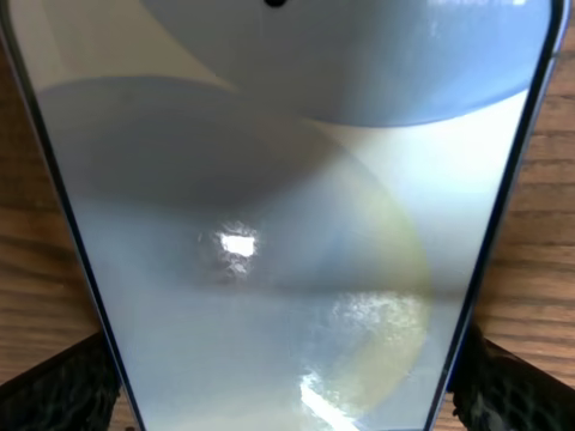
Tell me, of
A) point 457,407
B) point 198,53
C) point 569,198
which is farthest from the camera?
point 457,407

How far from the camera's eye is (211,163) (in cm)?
6.1

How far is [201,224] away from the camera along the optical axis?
0.067 metres

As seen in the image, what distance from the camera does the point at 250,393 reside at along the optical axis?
0.088 m

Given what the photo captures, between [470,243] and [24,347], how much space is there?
0.108m

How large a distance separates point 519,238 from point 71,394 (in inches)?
3.74

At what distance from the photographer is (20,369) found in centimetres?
10.4

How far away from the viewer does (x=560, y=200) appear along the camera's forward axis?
0.241 feet

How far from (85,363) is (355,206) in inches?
2.57

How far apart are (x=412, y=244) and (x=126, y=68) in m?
0.053

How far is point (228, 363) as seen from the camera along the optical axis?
8.4cm

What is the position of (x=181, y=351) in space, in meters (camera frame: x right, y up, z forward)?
(-0.023, -0.029, 0.083)

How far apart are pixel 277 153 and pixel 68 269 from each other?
0.187ft

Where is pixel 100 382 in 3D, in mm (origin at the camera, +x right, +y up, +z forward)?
(-42, -38, 87)

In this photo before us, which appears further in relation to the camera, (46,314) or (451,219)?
(46,314)

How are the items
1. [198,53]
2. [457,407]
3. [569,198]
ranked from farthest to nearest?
[457,407] → [569,198] → [198,53]

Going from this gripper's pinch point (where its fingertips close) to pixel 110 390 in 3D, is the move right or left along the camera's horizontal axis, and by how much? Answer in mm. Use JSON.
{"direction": "left", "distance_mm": 43}

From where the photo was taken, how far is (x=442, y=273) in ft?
0.231

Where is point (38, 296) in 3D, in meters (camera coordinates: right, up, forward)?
(-0.057, -0.019, 0.090)

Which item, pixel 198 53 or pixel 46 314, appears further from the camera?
pixel 46 314

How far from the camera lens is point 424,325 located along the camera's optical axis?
7.7 cm

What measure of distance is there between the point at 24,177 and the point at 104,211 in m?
0.021

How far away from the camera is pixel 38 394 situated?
0.068 m

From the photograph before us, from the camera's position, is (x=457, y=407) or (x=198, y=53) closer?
(x=198, y=53)

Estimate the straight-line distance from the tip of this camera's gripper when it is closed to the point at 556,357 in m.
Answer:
0.067

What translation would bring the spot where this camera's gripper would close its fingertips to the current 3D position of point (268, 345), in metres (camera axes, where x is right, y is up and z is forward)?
(-0.004, 0.007, -0.014)
